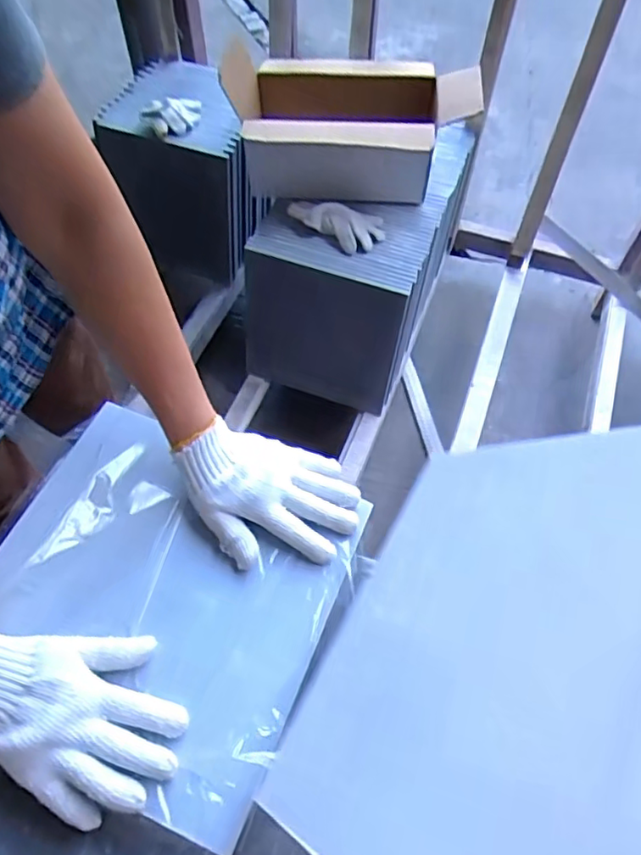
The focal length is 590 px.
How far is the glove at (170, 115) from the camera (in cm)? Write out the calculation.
Edges: (140, 117), (202, 109)
Actual size ≈ 14.0 cm
Size in pixels = sqrt((202 - 140)^2 + (117 - 109)^2) = 63 px
Distance from the camera = focal length * actual size / size in pixels = 590 * 14.0 / 63 = 131.1 cm
